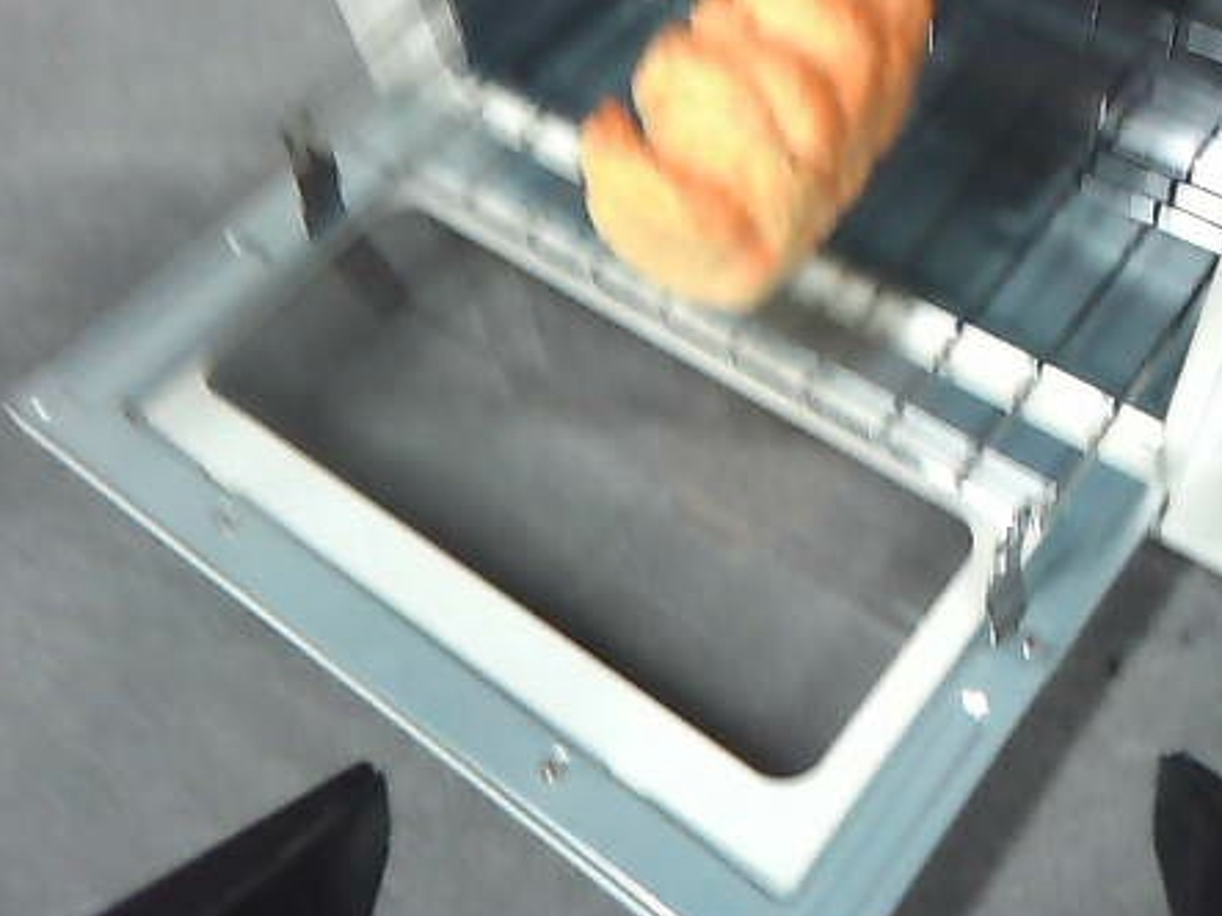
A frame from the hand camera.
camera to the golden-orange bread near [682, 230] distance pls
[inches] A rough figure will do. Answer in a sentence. In camera coordinates, the golden-orange bread near [682, 230] has a depth of 12 in.
